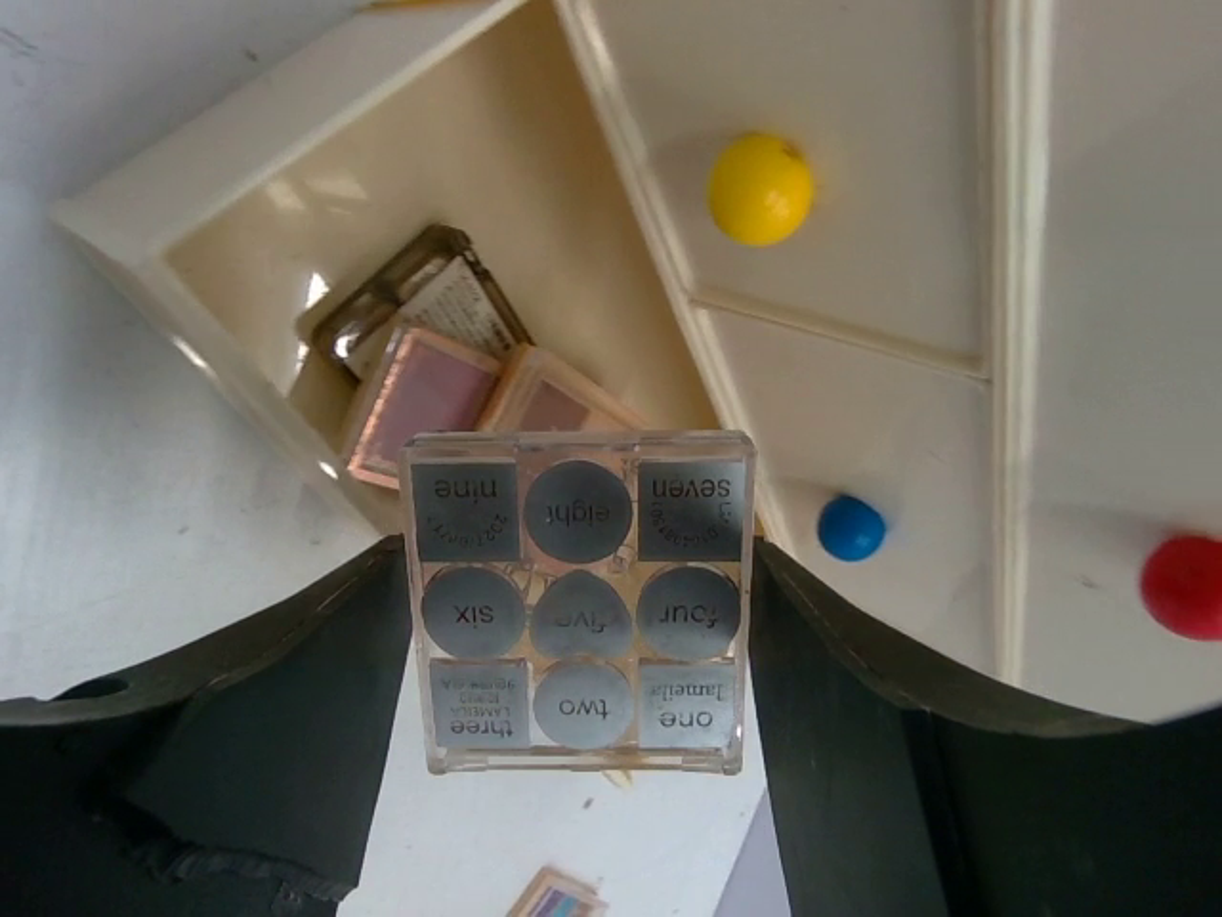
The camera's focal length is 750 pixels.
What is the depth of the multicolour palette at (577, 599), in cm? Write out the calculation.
True span: about 6.2 cm
Edge pixels: (577, 434), (577, 768)
Span in pixels = 768 - 434 = 334 px
Distance from the camera = focal length * true span / span in pixels = 750 * 6.2 / 334 = 13.9 cm
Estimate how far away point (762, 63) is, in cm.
11.9
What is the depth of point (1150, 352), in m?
0.114
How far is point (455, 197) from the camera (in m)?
0.221
